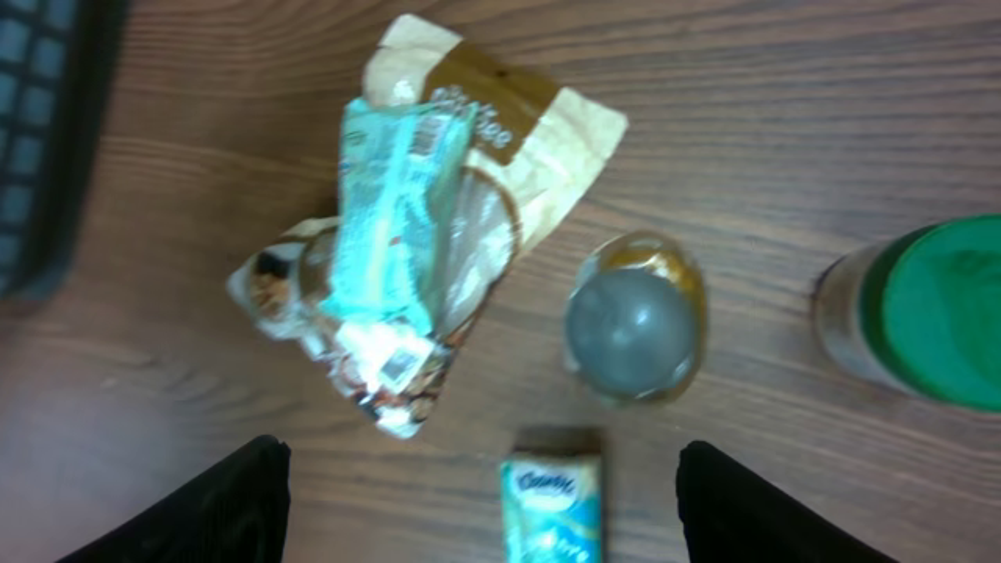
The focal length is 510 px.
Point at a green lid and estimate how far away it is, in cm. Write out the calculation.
Location: (932, 279)
Opposite edges: (931, 227), (931, 396)
Apparent size = 396 - 227 = 169 px
True size: about 5.7 cm
Distance from the camera = focal length * true size / apparent size = 510 * 5.7 / 169 = 17.2 cm
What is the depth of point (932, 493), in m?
0.23
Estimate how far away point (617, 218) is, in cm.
28.5
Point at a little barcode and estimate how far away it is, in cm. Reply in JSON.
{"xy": [432, 124], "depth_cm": 26.7}
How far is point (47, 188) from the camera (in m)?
0.38
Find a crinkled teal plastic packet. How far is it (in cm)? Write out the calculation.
Location: (404, 143)
Opposite edges: (372, 321), (411, 107)
Apparent size = sqrt((411 - 372)^2 + (321 - 107)^2) = 218 px
True size: about 11.8 cm
Distance from the camera = focal length * true size / apparent size = 510 * 11.8 / 218 = 27.6 cm
